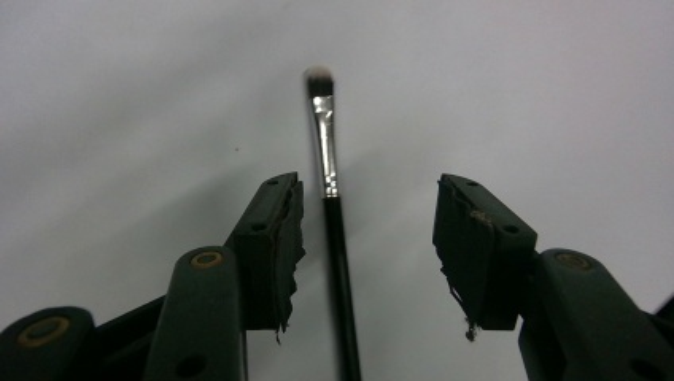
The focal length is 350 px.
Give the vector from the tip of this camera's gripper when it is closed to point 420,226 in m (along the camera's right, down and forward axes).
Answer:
(0.026, 0.008, 0.033)

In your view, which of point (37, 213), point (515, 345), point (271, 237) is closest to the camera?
point (271, 237)

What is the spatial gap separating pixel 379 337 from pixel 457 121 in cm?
9.8

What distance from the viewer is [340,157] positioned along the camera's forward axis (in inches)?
5.62

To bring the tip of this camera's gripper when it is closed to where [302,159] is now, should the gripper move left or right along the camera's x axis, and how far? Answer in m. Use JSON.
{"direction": "left", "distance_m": 0.023}

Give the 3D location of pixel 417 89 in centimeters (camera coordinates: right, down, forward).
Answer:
(3.4, -4.3, 14.8)

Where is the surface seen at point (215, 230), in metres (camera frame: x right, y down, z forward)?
(-0.048, 0.016, 0.135)

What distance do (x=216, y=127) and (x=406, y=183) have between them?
8.0cm

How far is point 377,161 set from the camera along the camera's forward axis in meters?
0.145

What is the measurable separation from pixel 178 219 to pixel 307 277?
0.055 metres

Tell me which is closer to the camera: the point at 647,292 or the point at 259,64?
the point at 259,64

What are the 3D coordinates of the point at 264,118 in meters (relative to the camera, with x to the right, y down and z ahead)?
(-0.029, -0.029, 0.139)

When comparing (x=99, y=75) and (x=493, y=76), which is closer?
(x=99, y=75)

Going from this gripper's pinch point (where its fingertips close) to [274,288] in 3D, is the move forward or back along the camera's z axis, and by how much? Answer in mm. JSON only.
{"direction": "back", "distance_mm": 39}

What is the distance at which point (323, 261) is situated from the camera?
0.462 ft

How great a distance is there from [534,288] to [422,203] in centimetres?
8.0

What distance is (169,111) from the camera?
0.437 ft

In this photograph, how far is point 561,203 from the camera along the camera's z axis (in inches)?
6.18

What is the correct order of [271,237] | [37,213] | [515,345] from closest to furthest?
[271,237]
[37,213]
[515,345]

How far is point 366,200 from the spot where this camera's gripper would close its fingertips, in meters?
0.031

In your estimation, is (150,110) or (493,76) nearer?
(150,110)

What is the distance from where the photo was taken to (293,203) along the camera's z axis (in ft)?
0.310

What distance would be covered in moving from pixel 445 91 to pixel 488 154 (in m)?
0.034

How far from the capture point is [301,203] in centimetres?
11.6

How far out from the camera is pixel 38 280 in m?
0.126

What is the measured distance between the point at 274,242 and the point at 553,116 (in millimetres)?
147

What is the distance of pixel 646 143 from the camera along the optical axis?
164 millimetres
